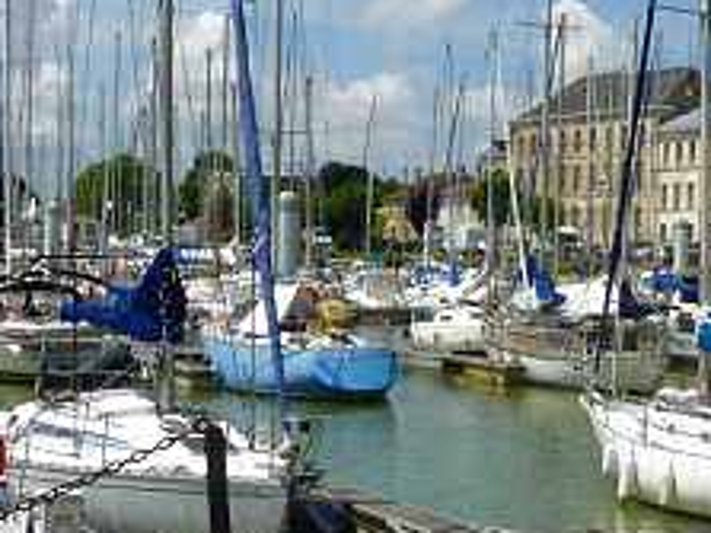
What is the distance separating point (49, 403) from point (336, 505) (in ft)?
13.3

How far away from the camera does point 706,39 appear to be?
4174cm

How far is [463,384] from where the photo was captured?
50128 mm

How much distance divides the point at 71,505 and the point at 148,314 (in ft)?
48.7

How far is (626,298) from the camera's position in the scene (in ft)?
137

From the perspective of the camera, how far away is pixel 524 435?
131ft

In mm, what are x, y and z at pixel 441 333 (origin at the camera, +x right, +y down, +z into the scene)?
(1994, 1549, 56475)

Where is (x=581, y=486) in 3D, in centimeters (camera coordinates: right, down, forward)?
(301, 293, 3242)

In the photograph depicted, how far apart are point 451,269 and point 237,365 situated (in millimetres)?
35871

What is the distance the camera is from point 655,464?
27.8 metres

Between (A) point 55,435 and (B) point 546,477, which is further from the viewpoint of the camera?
(B) point 546,477

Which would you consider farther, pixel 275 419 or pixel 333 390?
pixel 333 390

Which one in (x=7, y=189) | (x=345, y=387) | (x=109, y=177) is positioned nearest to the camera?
(x=345, y=387)

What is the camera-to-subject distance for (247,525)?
2271 cm

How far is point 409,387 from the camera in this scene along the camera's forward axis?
4942 cm

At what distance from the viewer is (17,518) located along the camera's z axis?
62.7 feet

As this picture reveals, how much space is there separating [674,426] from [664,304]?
773 inches

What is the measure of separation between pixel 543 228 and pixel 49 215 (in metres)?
15.4

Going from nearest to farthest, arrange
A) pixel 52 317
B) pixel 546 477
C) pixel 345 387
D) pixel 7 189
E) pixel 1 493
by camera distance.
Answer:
pixel 1 493 → pixel 546 477 → pixel 345 387 → pixel 52 317 → pixel 7 189

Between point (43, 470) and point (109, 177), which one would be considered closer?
point (43, 470)

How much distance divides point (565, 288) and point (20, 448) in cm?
3920

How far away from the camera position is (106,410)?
85.0ft

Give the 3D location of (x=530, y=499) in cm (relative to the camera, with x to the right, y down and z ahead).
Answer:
(224, 297, 3111)
